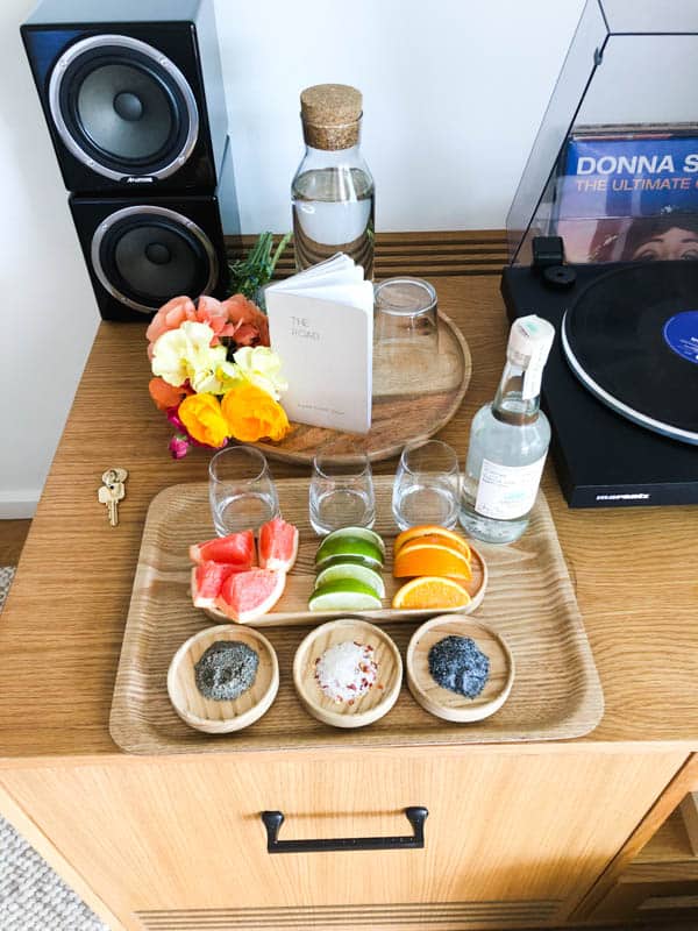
Looking at the picture, what's the actual width of the speaker driver cone @ column 123, row 107?
~14.7 centimetres.
Looking at the picture, what's the actual width of the liquor bottle @ column 510, row 440?
~6.5 centimetres.
Looking at the picture, what's the actual width of the small white booklet @ column 325, row 343?
~8.6 centimetres.
Looking at the picture, what's the actual width of the flower bouquet @ column 218, row 367?
~11.5 centimetres.
I'm curious how long the rectangular wooden tray @ column 287, row 725 is.
~37.9 centimetres.
